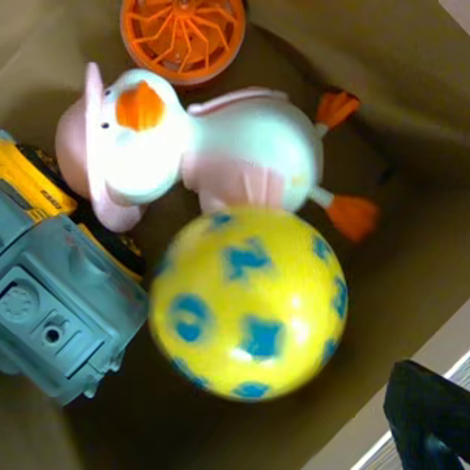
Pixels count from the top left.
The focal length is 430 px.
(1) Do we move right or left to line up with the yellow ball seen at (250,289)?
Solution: The yellow ball seen at (250,289)? right.
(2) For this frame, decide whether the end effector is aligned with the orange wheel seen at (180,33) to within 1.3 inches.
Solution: No
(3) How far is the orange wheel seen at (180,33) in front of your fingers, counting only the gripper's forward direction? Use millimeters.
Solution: 117 millimeters.
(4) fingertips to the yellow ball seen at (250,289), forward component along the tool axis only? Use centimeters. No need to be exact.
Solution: It's 3 centimeters.
